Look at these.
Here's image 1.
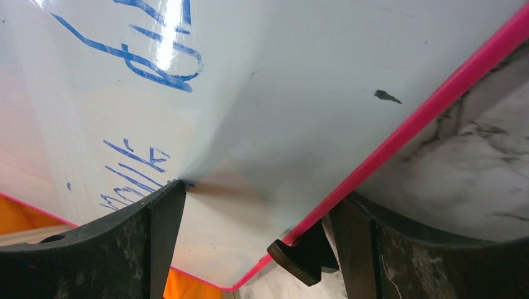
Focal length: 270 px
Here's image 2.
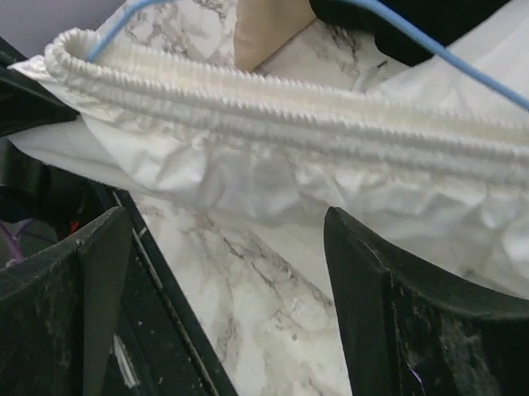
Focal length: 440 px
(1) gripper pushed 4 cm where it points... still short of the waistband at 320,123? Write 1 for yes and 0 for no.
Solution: 1
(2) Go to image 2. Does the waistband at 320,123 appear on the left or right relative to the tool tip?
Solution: right
